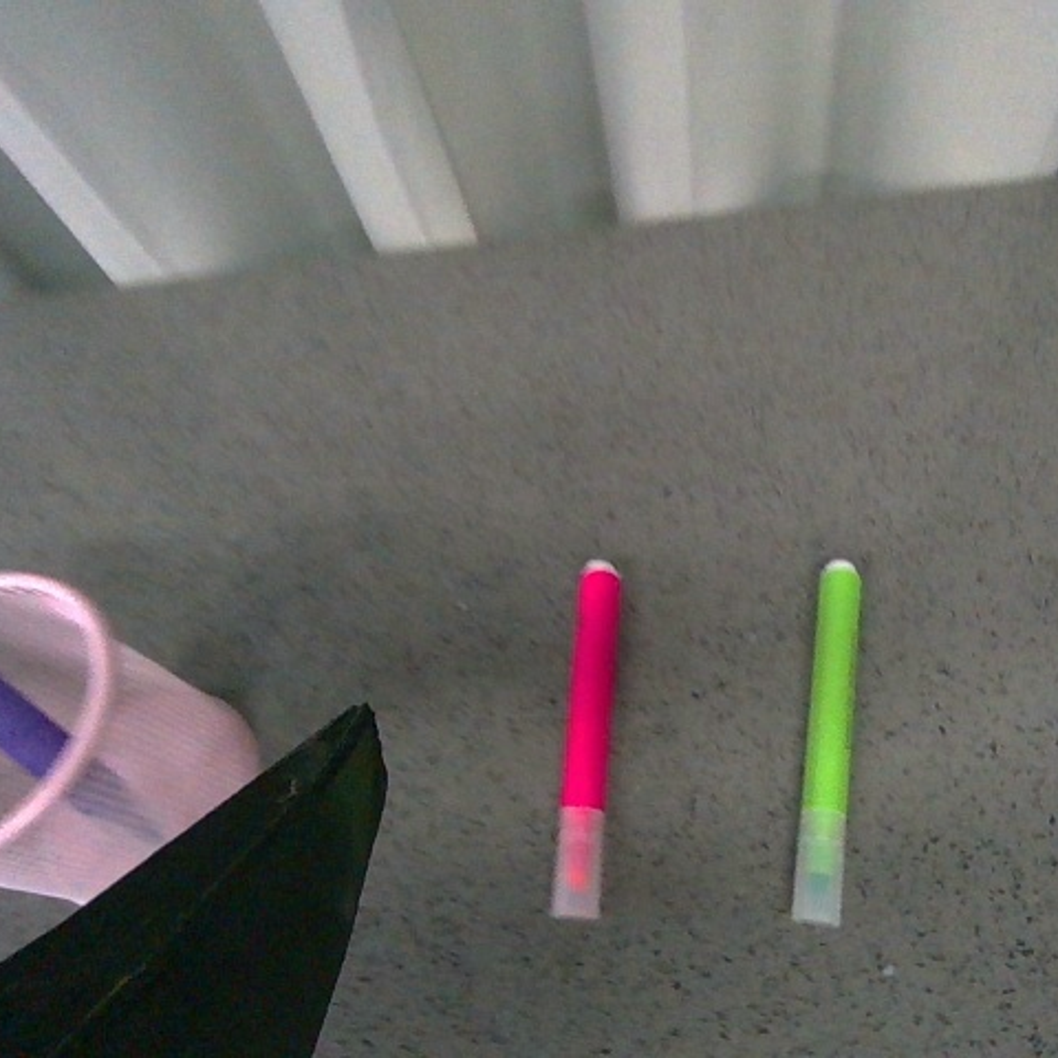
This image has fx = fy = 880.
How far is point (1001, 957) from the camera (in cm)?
28.0
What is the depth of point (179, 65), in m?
0.415
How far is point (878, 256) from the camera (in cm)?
44.6
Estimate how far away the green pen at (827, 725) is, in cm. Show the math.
True size ≈ 13.2 cm
Endpoints: (816, 922), (838, 561)
Size in the image = √((838 − 816)² + (922 − 561)²) = 362 px
Distance from the camera = focal length × true size ÷ size in the image = 880 × 13.2 ÷ 362 = 32.1 cm
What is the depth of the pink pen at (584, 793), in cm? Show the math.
True size ≈ 13.5 cm
Endpoints: (574, 918), (604, 562)
Size in the image = √((604 − 574)² + (918 − 562)²) = 357 px
Distance from the camera = focal length × true size ÷ size in the image = 880 × 13.5 ÷ 357 = 33.3 cm
